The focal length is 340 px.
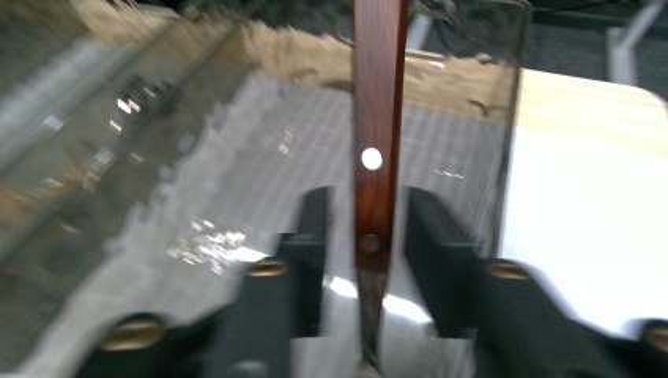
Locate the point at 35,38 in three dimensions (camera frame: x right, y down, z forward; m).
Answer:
(-0.273, -0.138, 0.312)

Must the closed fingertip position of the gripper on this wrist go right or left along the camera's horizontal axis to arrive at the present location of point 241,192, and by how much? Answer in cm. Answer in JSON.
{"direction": "left", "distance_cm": 6.7}

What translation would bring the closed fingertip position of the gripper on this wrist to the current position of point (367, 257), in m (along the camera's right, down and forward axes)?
(0.000, 0.011, -0.024)

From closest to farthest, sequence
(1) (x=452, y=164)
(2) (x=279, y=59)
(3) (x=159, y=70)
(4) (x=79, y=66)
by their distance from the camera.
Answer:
(3) (x=159, y=70) → (1) (x=452, y=164) → (2) (x=279, y=59) → (4) (x=79, y=66)

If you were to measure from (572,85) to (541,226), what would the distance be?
147 millimetres

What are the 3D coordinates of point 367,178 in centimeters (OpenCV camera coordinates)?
(0.8, -0.2, 8.2)

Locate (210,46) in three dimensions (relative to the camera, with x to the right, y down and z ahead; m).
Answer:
(-0.084, -0.097, 0.231)

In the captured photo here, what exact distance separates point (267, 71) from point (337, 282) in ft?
0.494

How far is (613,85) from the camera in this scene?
267 millimetres

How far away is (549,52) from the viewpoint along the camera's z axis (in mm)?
1332

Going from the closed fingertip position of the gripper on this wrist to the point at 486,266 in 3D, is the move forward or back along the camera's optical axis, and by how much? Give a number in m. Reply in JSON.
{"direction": "back", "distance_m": 0.045}

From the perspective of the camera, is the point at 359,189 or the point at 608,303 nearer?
the point at 359,189

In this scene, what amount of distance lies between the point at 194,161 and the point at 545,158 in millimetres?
224

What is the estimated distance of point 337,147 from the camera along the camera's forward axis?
9.20 inches

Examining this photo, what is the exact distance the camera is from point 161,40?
0.193 meters

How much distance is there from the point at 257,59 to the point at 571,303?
8.95 inches

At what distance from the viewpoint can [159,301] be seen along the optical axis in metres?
0.181

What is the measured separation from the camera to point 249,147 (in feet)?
0.778

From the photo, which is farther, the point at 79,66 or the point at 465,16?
the point at 79,66

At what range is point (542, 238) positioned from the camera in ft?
0.619

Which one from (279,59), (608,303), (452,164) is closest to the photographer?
(608,303)

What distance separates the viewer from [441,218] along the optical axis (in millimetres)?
83

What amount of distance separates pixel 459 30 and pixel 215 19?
0.160 meters

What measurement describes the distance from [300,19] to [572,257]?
0.230 metres

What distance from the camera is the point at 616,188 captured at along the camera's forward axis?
20.6 cm

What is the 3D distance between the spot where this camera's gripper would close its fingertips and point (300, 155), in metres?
0.127
